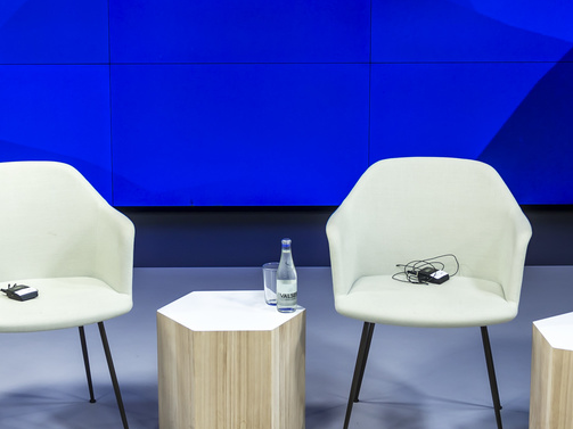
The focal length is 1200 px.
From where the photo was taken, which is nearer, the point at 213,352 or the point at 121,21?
the point at 213,352

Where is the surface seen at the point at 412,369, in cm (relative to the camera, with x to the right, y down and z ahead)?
(50, 62, 476)

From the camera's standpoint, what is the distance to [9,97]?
653 centimetres

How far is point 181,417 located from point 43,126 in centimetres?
303

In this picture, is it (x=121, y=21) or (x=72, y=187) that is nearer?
(x=72, y=187)

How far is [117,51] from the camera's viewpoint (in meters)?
6.51

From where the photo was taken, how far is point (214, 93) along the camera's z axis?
659cm

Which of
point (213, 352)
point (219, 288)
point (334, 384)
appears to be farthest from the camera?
point (219, 288)

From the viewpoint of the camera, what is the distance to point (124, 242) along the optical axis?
415 centimetres

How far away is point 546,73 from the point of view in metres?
6.65

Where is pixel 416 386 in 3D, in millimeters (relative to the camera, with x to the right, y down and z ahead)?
(493, 655, 4561)

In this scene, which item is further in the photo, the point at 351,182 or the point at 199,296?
the point at 351,182

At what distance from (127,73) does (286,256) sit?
2.81 meters

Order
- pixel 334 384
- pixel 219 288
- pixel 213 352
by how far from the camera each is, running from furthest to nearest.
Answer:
1. pixel 219 288
2. pixel 334 384
3. pixel 213 352

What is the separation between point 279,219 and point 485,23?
60.9 inches

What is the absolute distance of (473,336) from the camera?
519 cm

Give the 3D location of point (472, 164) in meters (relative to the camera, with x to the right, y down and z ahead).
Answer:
(0.68, -0.18, 4.48)

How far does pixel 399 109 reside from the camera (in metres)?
6.63

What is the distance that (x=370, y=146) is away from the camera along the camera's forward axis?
6674 mm

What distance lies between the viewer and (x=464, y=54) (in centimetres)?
661

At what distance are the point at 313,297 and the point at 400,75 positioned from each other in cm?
151

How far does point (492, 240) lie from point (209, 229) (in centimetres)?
251

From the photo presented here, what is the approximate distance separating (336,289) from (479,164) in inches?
30.6
